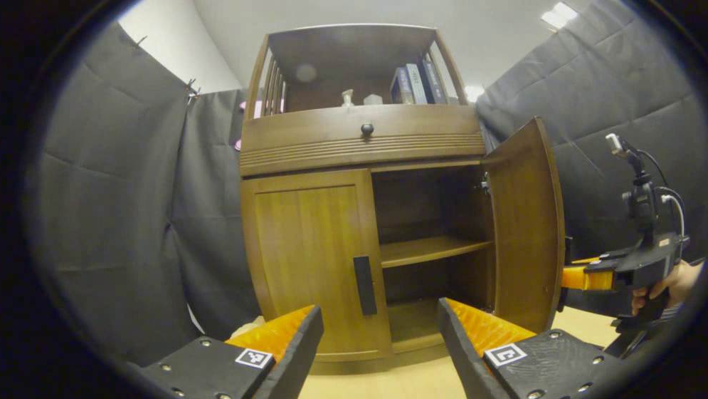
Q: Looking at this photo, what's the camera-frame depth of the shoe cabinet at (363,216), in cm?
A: It's 52.7 cm away.
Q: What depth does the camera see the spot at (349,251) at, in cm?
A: It's about 52.1 cm away.
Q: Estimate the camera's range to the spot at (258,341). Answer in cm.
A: About 13.0 cm.
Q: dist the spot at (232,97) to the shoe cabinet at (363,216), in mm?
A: It's about 1251 mm.
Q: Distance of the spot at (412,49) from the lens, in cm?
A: I'd estimate 71.6 cm.
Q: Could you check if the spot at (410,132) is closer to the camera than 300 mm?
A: Nope
